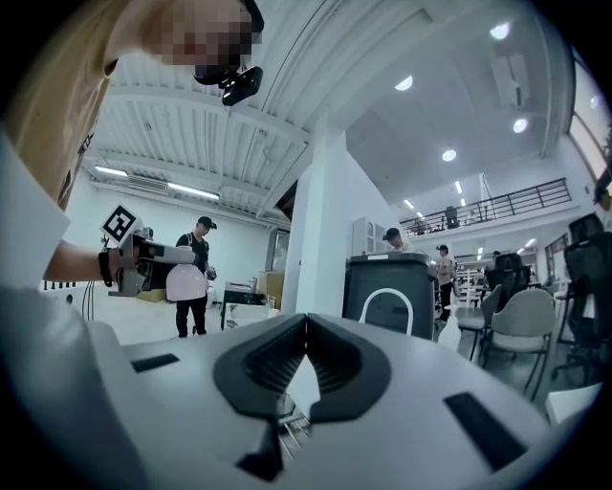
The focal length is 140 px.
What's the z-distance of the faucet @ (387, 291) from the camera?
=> 50.2 centimeters
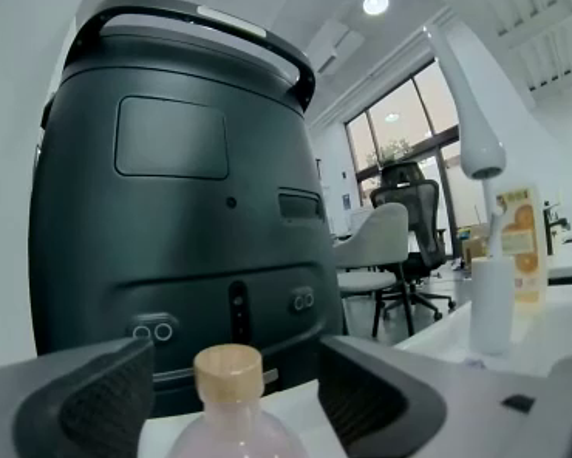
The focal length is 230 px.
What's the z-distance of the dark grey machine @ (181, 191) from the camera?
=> 27.3 centimeters
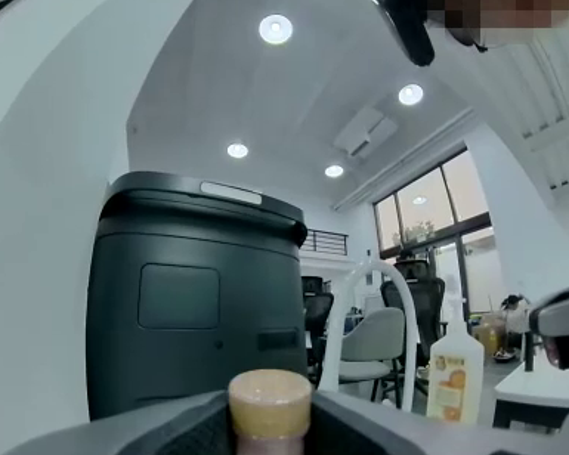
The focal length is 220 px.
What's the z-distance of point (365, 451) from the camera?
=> 5.1 centimeters
